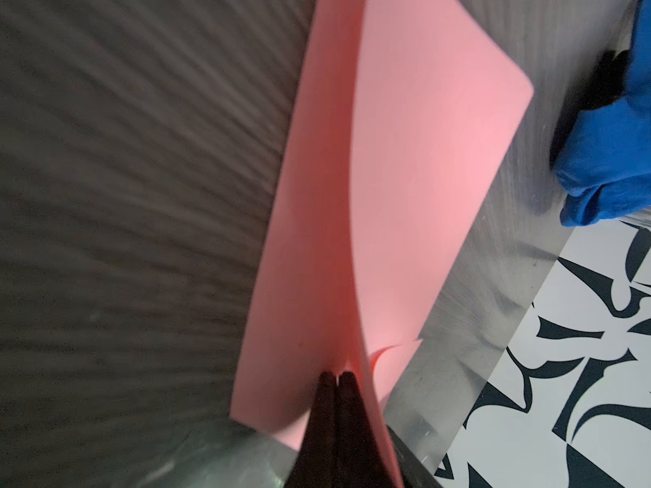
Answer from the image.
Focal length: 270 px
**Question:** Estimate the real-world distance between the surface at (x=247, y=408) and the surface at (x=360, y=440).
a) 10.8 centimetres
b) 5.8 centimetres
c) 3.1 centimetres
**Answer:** c

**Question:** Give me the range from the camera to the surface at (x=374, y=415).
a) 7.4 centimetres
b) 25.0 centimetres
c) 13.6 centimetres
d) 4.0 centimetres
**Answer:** a

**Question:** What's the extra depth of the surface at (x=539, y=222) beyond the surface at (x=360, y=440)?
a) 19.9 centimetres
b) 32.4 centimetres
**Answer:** a

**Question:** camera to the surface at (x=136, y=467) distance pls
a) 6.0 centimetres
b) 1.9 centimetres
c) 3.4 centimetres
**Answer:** a

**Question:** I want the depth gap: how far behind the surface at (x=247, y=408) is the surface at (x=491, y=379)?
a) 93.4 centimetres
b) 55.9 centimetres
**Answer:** b

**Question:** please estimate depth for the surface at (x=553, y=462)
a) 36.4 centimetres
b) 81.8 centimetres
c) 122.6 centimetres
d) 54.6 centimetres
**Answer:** d

